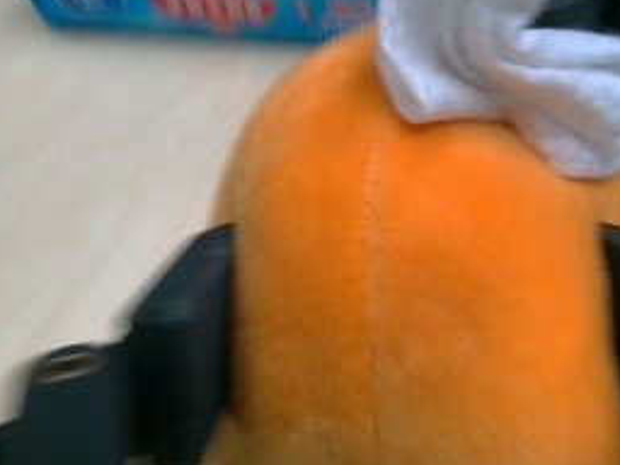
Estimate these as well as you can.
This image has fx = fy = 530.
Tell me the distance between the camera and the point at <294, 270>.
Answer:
~0.075 meters
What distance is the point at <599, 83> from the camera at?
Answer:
~0.077 meters
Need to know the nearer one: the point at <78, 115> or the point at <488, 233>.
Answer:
the point at <488, 233>
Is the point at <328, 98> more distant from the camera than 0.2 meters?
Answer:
no
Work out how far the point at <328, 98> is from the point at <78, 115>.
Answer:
~0.201 meters
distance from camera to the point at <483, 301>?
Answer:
~0.069 meters
